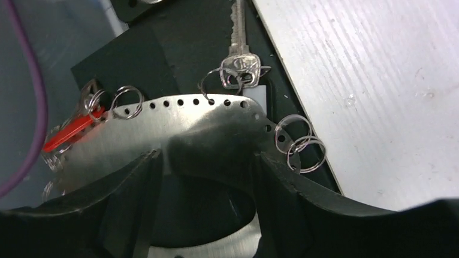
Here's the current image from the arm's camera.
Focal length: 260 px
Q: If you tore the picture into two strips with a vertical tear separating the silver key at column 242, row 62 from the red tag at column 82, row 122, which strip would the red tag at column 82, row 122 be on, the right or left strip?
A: Left
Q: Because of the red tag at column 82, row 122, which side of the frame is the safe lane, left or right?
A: Right
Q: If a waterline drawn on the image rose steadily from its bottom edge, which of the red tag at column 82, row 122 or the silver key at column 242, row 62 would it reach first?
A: The red tag
